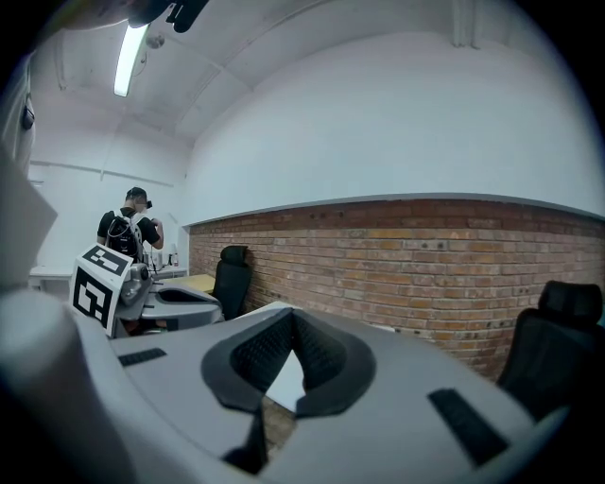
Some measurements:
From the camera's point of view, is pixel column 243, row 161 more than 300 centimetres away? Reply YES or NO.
NO.
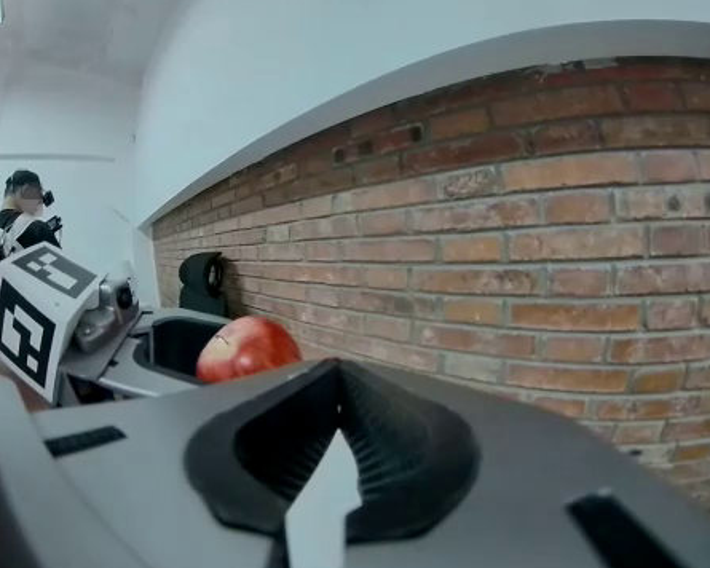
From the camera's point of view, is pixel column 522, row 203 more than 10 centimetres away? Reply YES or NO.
YES.
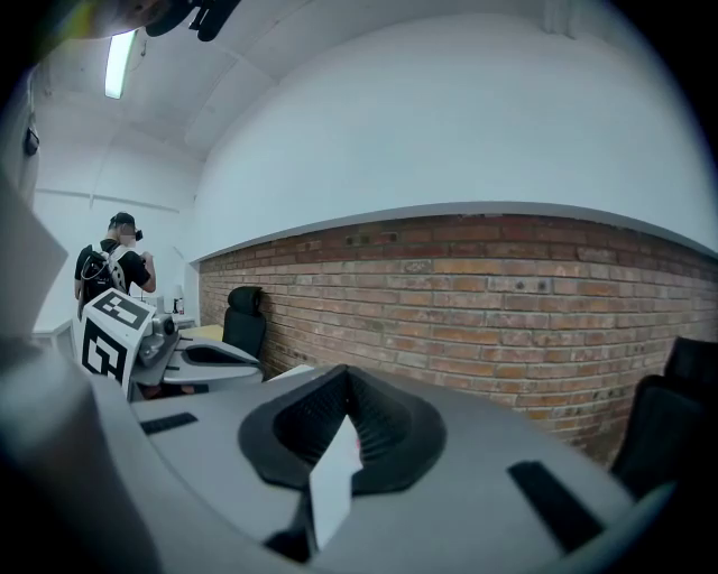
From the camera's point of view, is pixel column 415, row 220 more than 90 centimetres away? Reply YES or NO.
NO.
